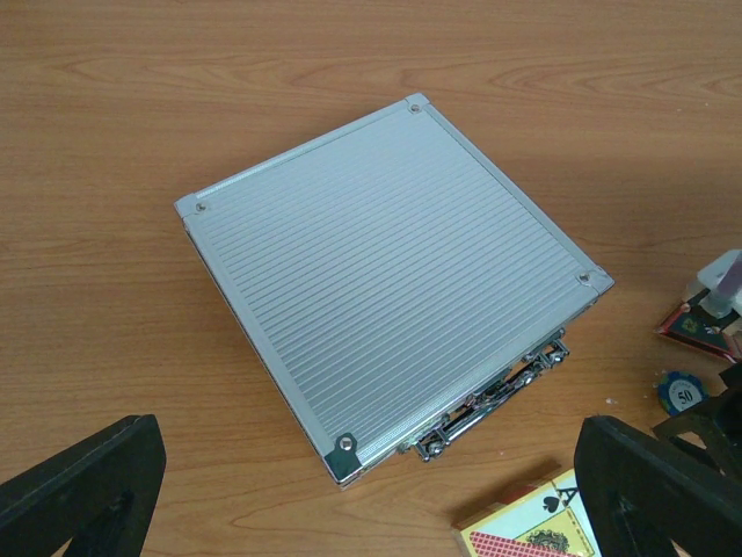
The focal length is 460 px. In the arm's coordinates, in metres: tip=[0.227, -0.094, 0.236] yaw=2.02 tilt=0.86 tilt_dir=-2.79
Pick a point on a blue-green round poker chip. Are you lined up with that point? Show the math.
Blue-green round poker chip: at (681, 389)
Going straight down, the gripper lands at: (338, 466)
Offset right in the picture ≈ 0.263 m
Offset up in the picture ≈ 0.058 m
Picture right, in the arm's axes = (cos(yaw), sin(yaw)) = (cos(2.02), sin(2.02)) = (-0.434, 0.901)
Picture up, in the arm's axes = (-sin(yaw), cos(yaw)) = (-0.901, -0.434)
Move = offset right · picture right + offset up · picture up = 0.263 · (-0.434, 0.901) + 0.058 · (-0.901, -0.434) = (-0.166, 0.212) m
Target = tip + move = (0.227, -0.094) + (-0.166, 0.212) = (0.061, 0.118) m
Distance to move = √((-0.166)² + 0.212²) = 0.269 m
Lined up (within 0.02 m)? 0.269 ≥ 0.02, so no
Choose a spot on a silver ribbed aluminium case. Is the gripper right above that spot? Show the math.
Silver ribbed aluminium case: at (390, 275)
Going straight down, the gripper lands at: (338, 466)
Offset right in the picture ≈ 0.029 m
Offset up in the picture ≈ 0.106 m
Picture right, in the arm's axes = (cos(yaw), sin(yaw)) = (cos(2.02), sin(2.02)) = (-0.434, 0.901)
Picture up, in the arm's axes = (-sin(yaw), cos(yaw)) = (-0.901, -0.434)
Move = offset right · picture right + offset up · picture up = 0.029 · (-0.434, 0.901) + 0.106 · (-0.901, -0.434) = (-0.108, -0.020) m
Target = tip + move = (0.227, -0.094) + (-0.108, -0.020) = (0.119, -0.114) m
Distance to move = √((-0.108)² + (-0.020)²) = 0.110 m
Lined up (within 0.02 m)? 0.110 ≥ 0.02, so no
